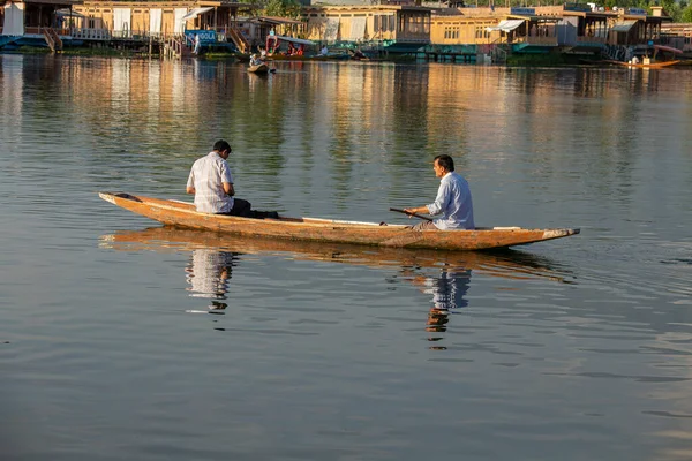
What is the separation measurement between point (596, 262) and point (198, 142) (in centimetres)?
1715

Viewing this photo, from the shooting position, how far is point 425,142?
112 feet

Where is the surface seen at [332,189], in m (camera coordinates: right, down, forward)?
(-0.27, -0.82, 23.69)

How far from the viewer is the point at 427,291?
14.5 metres

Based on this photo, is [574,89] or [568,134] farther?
[574,89]

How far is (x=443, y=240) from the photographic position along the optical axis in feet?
54.6

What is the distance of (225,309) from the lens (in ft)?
43.1

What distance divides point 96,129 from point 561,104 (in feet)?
82.3

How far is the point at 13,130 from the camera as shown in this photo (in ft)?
108

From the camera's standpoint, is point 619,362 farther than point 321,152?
No

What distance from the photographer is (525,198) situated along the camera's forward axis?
2325 cm

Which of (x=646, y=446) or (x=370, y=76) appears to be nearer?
(x=646, y=446)

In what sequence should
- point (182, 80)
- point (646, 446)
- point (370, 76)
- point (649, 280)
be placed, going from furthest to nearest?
point (370, 76), point (182, 80), point (649, 280), point (646, 446)

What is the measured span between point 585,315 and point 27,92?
37.6m

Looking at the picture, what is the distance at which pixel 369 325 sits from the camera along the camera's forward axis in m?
12.6

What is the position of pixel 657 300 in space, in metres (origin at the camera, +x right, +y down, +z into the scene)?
(3.77, 0.84, 14.30)

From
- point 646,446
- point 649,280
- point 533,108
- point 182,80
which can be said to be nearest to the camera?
point 646,446

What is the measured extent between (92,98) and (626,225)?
30.1 metres

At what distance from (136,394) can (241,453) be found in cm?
155

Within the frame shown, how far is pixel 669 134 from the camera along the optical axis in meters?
39.5

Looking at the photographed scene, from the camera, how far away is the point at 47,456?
28.2 feet

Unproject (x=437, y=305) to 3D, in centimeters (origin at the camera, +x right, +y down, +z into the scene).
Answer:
(106, 87, 1371)

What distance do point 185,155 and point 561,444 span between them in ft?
68.2
